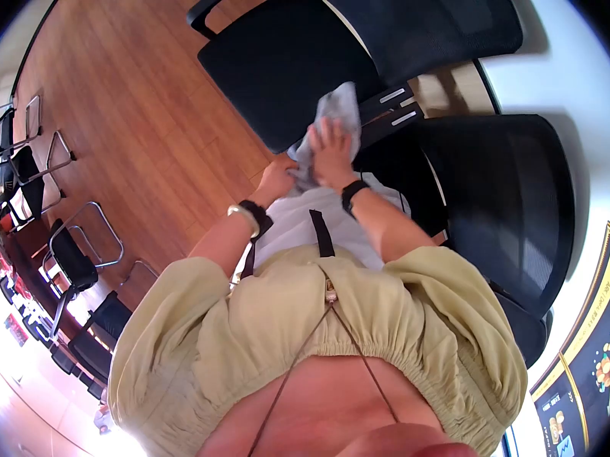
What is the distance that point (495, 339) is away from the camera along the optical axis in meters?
0.13

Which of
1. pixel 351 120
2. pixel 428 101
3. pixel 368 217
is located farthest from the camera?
pixel 428 101

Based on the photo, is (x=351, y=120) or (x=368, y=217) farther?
(x=351, y=120)

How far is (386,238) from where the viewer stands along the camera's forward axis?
1.155ft

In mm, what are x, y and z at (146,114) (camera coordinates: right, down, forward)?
(-968, -720, 1070)

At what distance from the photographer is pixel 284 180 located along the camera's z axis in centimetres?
48.1

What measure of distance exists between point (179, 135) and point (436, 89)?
4.105ft

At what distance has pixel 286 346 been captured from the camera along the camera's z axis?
177 millimetres

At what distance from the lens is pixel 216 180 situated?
1.19m

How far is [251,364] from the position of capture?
0.16m

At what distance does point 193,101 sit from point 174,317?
4.174 feet

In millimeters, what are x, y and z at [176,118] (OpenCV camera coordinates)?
(-724, -634, 1082)

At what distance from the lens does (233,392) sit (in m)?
0.14

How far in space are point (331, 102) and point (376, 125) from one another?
0.388 feet

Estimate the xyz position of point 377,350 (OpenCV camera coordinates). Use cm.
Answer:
(6.2, 10.3, 17.3)

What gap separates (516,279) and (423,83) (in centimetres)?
66.8

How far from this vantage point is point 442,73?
0.45 meters

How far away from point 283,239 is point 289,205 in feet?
0.56

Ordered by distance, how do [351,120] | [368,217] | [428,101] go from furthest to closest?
[428,101]
[351,120]
[368,217]

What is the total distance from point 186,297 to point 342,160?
0.41 metres

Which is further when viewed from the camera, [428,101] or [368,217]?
[428,101]

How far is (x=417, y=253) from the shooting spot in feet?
0.86
